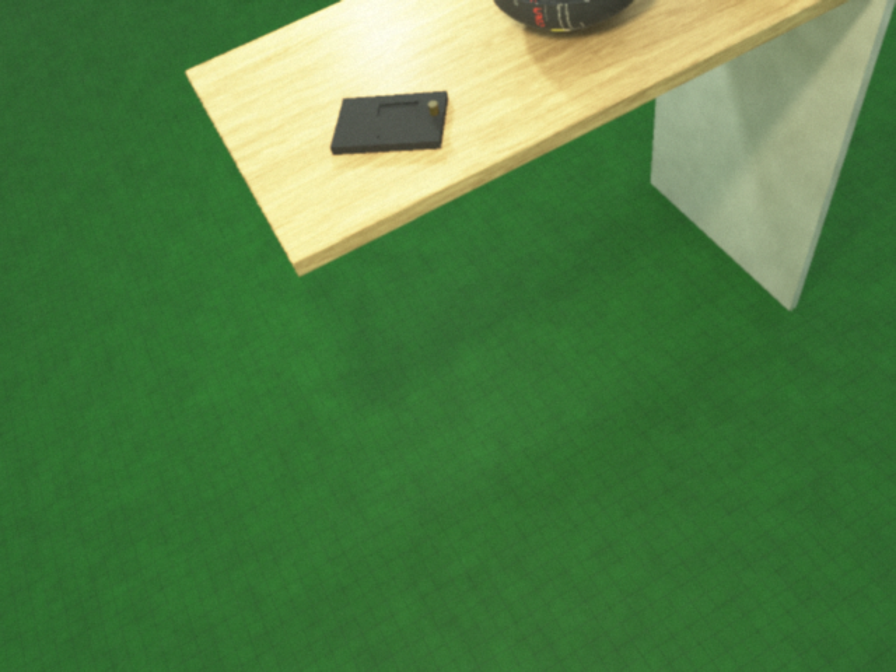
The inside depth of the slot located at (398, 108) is 0.3 cm.
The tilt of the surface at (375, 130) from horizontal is 0 deg.
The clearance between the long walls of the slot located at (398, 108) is 2.6 cm.
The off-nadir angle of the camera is 36 deg.
